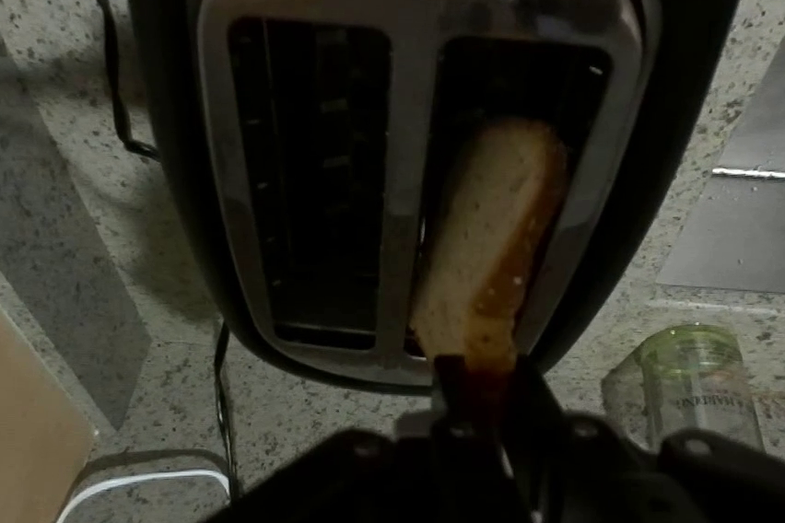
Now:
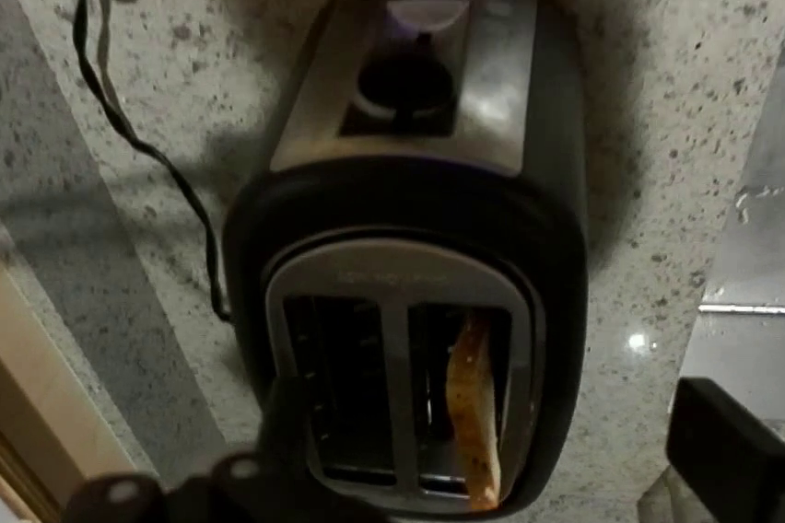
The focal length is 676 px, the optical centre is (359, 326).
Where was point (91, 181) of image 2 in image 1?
out of view
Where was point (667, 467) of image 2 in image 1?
[642, 343]
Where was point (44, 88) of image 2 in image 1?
out of view
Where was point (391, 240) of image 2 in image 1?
out of view
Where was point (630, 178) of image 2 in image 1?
out of view
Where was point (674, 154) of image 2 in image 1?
out of view
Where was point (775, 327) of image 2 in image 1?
[765, 193]
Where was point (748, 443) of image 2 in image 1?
on the gripper
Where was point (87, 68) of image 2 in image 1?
out of view
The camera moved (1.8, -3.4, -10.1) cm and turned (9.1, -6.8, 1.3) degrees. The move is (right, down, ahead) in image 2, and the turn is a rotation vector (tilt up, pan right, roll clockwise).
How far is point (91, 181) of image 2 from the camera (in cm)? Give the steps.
Match in image 1: out of view, so can't triangulate
Depth by eye ≈ 48.0 cm
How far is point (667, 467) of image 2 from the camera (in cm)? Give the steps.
Match in image 1: (642, 343)
Lens distortion: small
With the camera's turn undone = (642, 343) rotated by (-9.1, 6.8, -1.3) degrees = (749, 448)
Parallax in x = 749 − 667 = 82 px
Pixels from centre = 749 − 359 = 390 px
Depth = (focal length × move right − pixels from centre × move ahead) / parallax = (676 × 1.8 − 390 × (-10.1)) / 82 = (1216.8 − (-3939)) / 82 = 5155.8 / 82 = 62.9 cm
